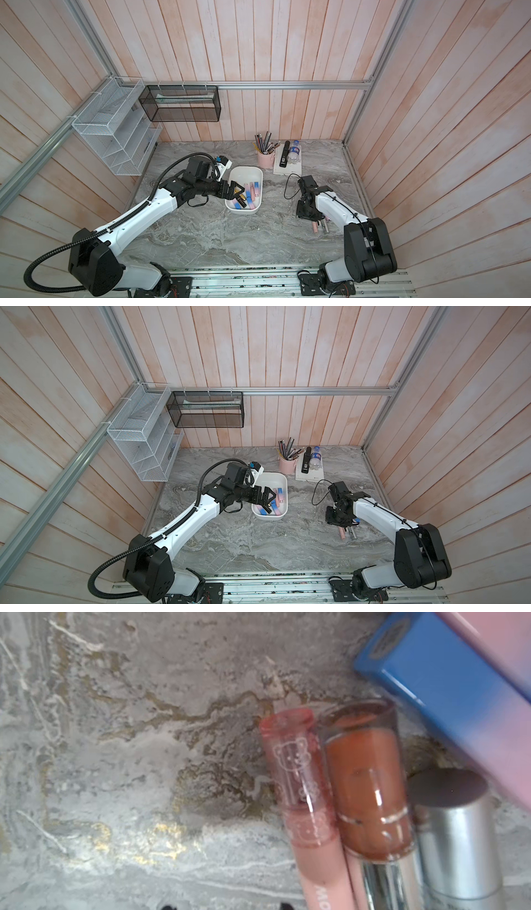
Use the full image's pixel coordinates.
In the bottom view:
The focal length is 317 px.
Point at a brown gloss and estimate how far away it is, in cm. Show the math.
Position in the image: (369, 802)
Opposite edges: (338, 830), (412, 818)
Apparent size = √((412 - 338)² + (830 - 818)²) = 75 px
Actual size ≈ 2.3 cm
Distance = focal length × actual size / apparent size = 317 × 2.3 / 75 = 9.7 cm
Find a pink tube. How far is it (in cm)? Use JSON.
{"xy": [314, 837], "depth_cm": 10.4}
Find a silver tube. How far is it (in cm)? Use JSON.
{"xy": [461, 871], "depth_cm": 10.5}
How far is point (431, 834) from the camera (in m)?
0.10
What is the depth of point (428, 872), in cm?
11.0
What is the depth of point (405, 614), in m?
0.09
